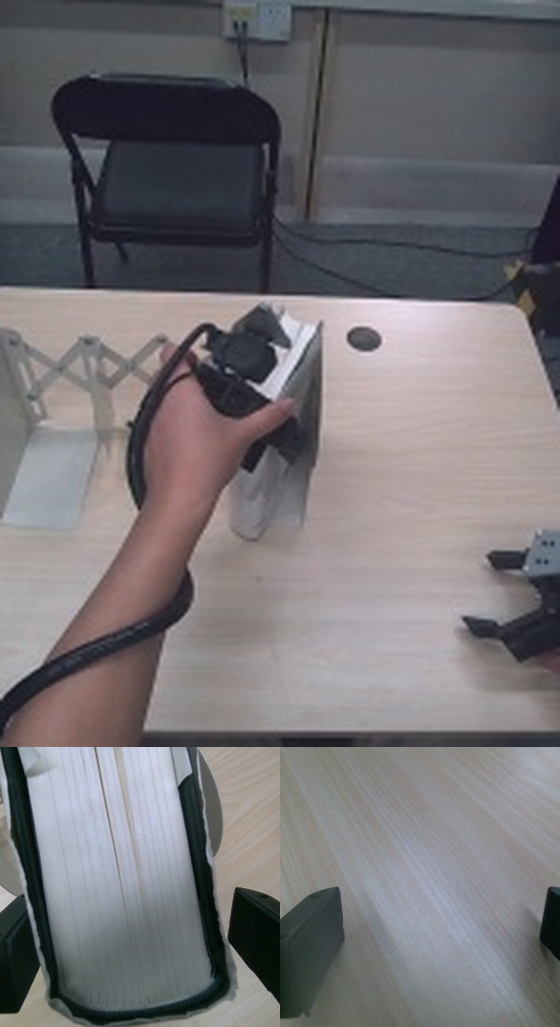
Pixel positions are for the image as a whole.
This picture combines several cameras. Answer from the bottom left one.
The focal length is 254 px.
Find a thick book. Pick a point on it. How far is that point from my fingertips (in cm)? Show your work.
Where the fingertips would meet: at (137, 903), depth ≈ 11.4 cm
Thick book: at (125, 877), depth ≈ 5.7 cm
Forward = object depth - fingertip depth = 5.7 - 11.4 = -5.7 cm
Right of the fingertips ≈ -0.7 cm
Down from the fingertips ≈ -1.0 cm
Straight-line distance = √(forward² + right² + down²) = √((-5.7)² + (-0.7)² + (-1.0)²) = 5.8 cm
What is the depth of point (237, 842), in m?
0.29
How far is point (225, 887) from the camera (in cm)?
28.5
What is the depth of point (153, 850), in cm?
5.8
